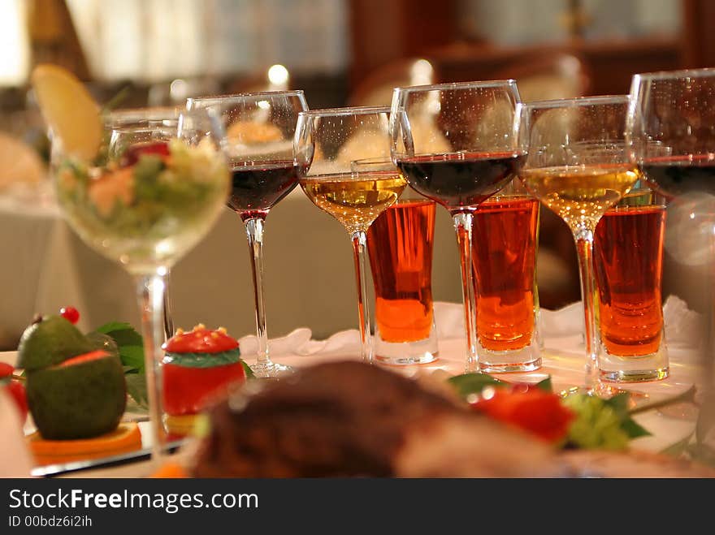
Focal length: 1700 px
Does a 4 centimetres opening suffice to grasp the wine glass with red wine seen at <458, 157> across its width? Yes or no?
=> No
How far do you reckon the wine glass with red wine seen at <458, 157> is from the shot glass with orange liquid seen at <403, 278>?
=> I'd say 14.0 centimetres.
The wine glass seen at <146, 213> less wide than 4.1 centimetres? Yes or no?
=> No
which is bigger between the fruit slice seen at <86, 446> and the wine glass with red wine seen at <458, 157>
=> The wine glass with red wine is physically larger.
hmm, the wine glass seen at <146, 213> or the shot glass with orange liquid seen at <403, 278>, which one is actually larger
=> The wine glass is larger.
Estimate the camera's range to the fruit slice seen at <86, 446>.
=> It's roughly 96.1 centimetres from the lens.
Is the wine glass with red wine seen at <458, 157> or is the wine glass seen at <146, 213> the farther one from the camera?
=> The more distant is the wine glass with red wine.
